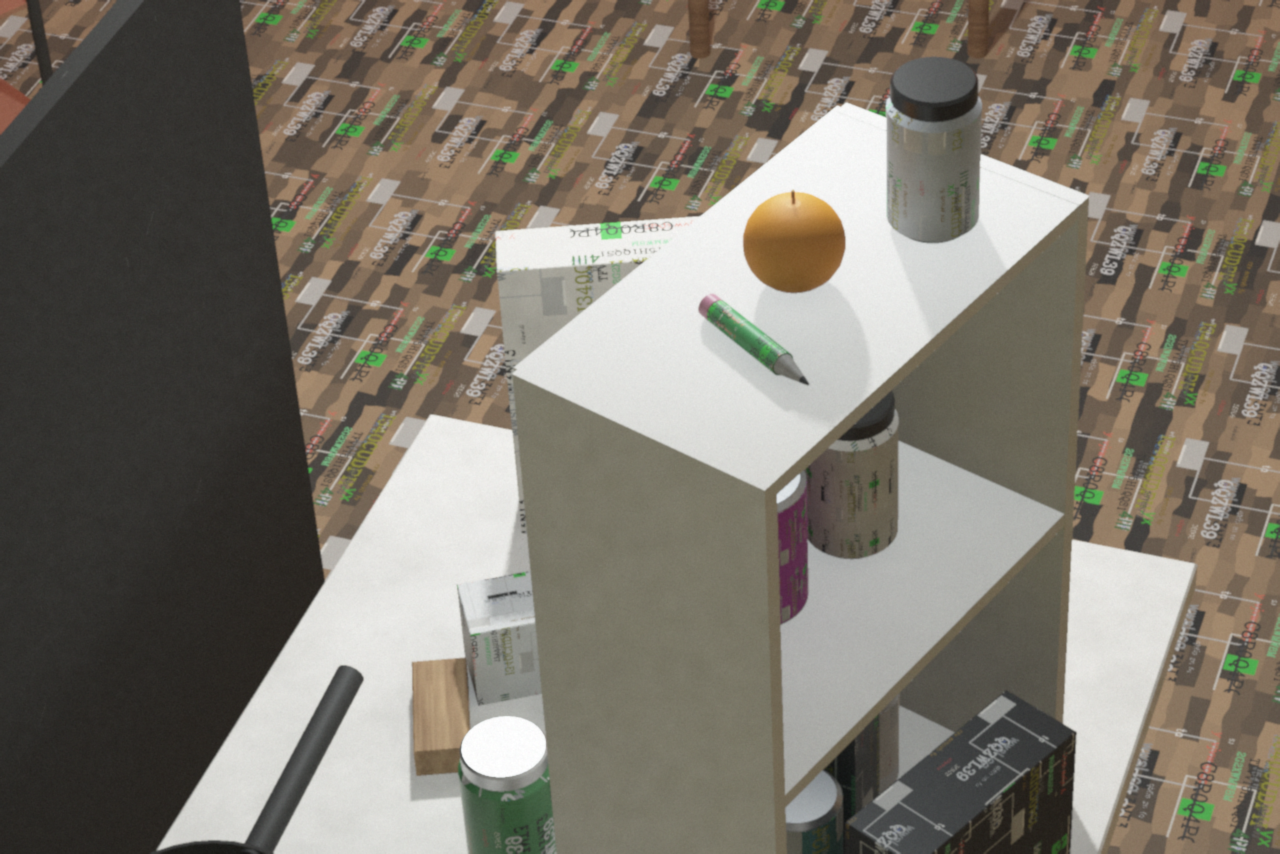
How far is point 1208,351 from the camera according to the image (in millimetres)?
3942

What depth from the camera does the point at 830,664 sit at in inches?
86.55

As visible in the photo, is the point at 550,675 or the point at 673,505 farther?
the point at 550,675

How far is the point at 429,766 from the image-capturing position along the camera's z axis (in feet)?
8.267

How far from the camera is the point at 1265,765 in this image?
3.408 meters

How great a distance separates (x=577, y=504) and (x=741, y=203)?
0.243 metres

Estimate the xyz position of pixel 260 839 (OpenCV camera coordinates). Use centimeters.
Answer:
(-27.3, 29.7, 235.2)

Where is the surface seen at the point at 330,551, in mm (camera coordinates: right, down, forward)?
(-354, 142, 3738)

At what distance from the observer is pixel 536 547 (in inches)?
83.12

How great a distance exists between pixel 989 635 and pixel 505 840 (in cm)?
39.3

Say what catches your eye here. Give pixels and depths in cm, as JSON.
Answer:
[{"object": "block", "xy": [439, 714], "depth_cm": 254.0}]

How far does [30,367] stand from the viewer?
2436 mm

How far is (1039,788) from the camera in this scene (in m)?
2.245

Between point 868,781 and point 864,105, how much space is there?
2.122m

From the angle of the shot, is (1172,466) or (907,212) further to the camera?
(1172,466)

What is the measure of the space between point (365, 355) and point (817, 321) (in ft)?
6.605

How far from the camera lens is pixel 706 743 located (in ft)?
6.921

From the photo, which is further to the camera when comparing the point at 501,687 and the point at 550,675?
the point at 501,687
